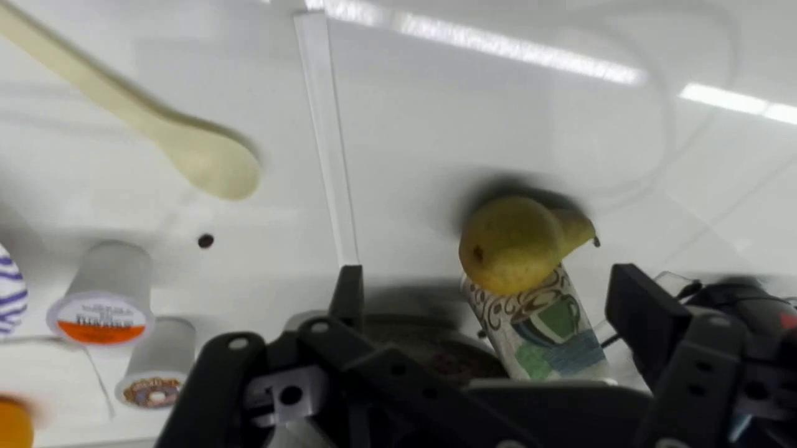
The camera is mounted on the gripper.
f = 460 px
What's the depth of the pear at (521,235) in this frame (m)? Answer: 0.284 m.
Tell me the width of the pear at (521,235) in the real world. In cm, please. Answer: 6.0 cm.
